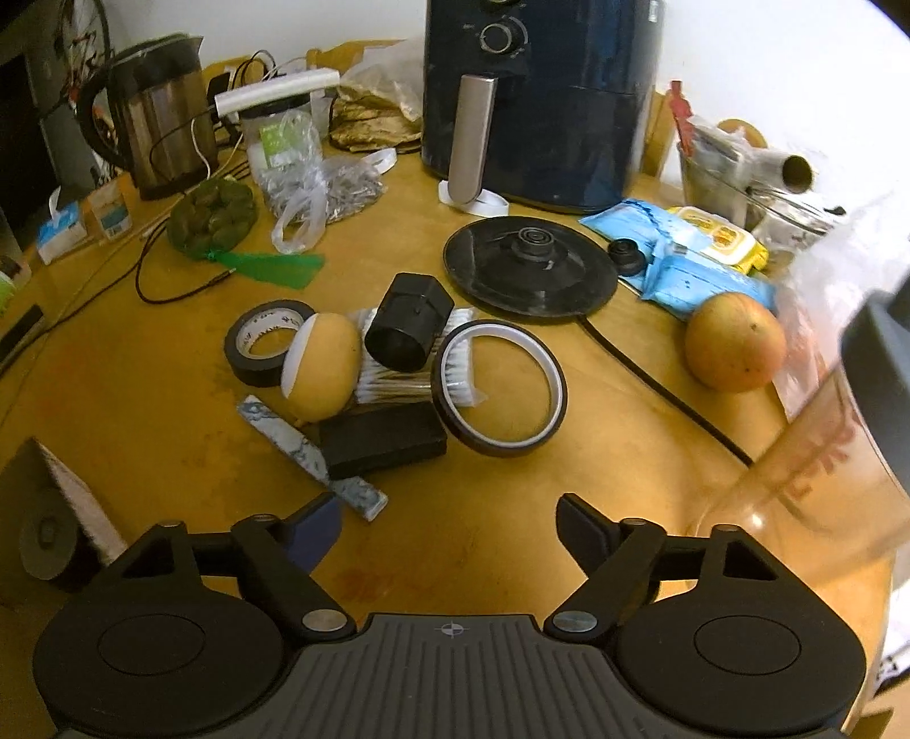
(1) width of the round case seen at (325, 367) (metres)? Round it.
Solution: ~0.04 metres.
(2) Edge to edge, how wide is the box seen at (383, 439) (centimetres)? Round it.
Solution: ~4 centimetres.
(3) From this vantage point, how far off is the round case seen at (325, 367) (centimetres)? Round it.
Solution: ~22 centimetres.
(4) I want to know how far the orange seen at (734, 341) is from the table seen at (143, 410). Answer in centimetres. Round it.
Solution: ~42 centimetres.
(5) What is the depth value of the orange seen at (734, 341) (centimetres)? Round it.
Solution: ~24 centimetres.
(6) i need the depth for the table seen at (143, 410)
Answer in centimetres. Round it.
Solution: ~26 centimetres.
